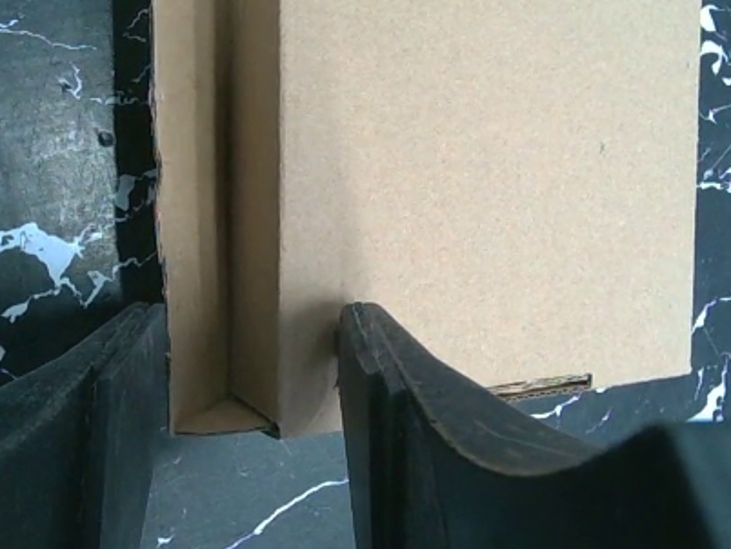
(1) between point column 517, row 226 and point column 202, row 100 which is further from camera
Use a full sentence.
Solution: In terms of distance to the camera, between point column 517, row 226 and point column 202, row 100 the larger belongs to point column 517, row 226.
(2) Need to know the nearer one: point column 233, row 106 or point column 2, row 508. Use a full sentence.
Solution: The nearer to the camera, of point column 233, row 106 and point column 2, row 508, is point column 2, row 508.
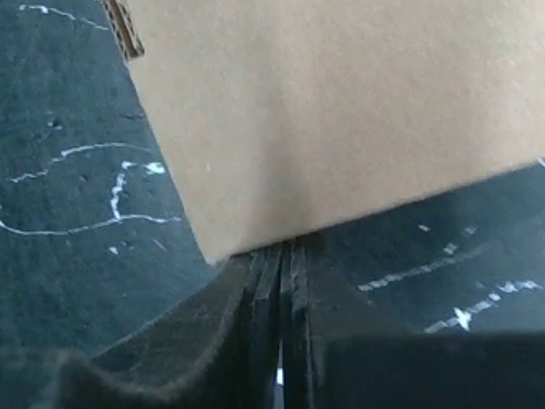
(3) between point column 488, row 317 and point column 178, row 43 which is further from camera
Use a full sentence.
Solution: In terms of distance to the camera, between point column 488, row 317 and point column 178, row 43 the larger belongs to point column 488, row 317.
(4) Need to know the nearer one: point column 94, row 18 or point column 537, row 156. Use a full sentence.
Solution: The nearer to the camera, of point column 94, row 18 and point column 537, row 156, is point column 537, row 156.
